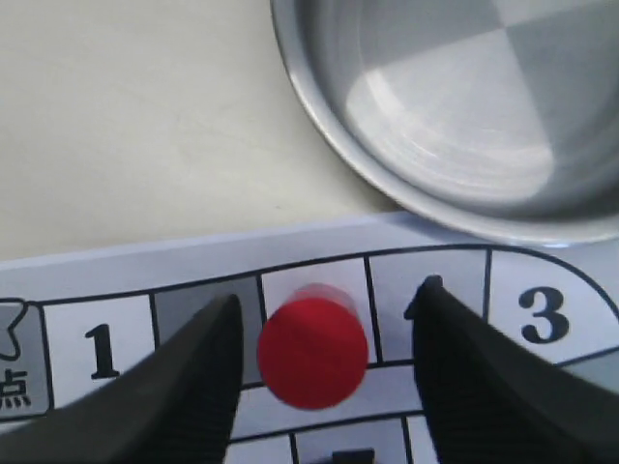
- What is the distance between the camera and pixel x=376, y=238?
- About 19.8 cm from the camera.
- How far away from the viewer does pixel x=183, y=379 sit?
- About 7.6 cm.
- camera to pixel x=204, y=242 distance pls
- 20.2 cm from the camera.
